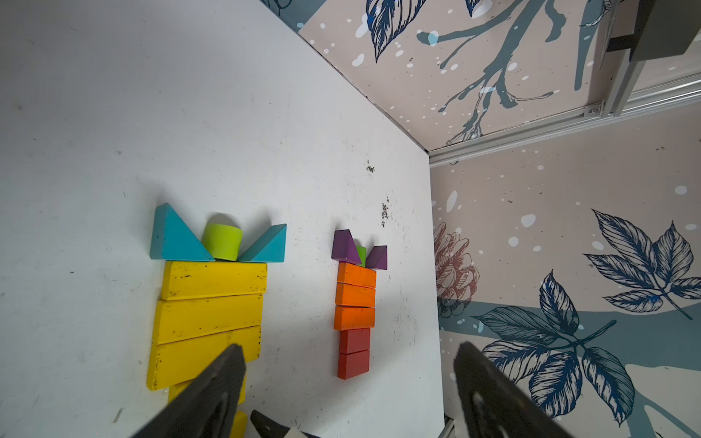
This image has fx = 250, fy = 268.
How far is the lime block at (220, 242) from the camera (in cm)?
22.1
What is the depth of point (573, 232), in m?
0.573
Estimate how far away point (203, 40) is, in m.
0.257
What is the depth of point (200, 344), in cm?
21.1
